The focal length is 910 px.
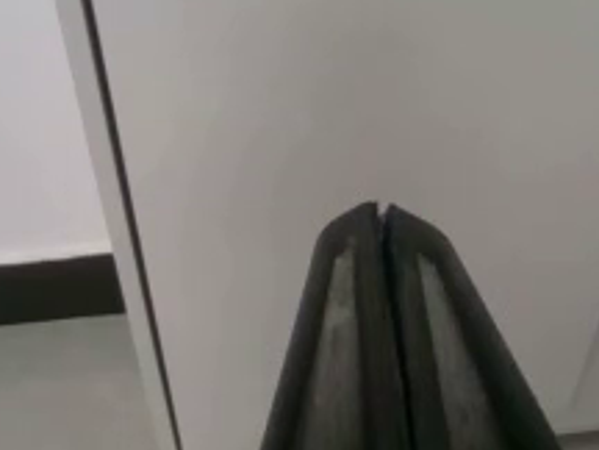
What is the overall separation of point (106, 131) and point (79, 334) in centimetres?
43.1

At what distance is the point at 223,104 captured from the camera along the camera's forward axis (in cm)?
35.1

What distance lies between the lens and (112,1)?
316 millimetres

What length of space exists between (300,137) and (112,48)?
3.30 inches

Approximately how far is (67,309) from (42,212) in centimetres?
9.6

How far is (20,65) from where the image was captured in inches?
24.33

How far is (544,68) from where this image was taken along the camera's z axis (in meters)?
0.365

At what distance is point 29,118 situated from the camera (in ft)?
2.119

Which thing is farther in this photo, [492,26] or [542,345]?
[542,345]

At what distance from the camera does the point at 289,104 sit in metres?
0.356

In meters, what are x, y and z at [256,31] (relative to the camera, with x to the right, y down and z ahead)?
(-0.016, -0.070, 0.333)

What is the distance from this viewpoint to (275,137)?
0.367 meters

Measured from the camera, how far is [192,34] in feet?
1.082

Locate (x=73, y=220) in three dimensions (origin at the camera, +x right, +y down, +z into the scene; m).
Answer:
(-0.176, -0.003, 0.707)

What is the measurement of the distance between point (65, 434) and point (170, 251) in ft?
1.157

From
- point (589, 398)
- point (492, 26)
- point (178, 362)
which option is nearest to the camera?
point (492, 26)

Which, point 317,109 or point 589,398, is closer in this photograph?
point 317,109

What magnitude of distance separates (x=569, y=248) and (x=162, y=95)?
0.215 meters

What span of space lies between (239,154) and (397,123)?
0.066m

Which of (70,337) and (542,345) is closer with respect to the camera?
(542,345)

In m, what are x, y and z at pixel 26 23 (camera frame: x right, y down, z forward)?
(-0.179, -0.131, 0.600)

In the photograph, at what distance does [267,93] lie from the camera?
0.352 meters

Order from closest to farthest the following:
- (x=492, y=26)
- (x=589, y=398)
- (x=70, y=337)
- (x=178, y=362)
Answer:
(x=492, y=26) < (x=178, y=362) < (x=589, y=398) < (x=70, y=337)
